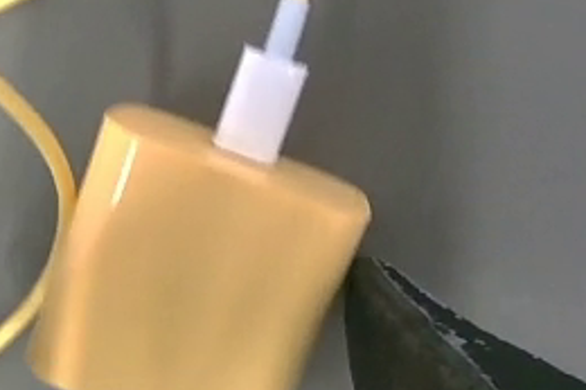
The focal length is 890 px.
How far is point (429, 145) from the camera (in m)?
0.145
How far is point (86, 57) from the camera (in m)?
0.152
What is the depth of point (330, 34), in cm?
14.5
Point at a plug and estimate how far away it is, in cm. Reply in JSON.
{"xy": [208, 249], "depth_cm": 13.3}
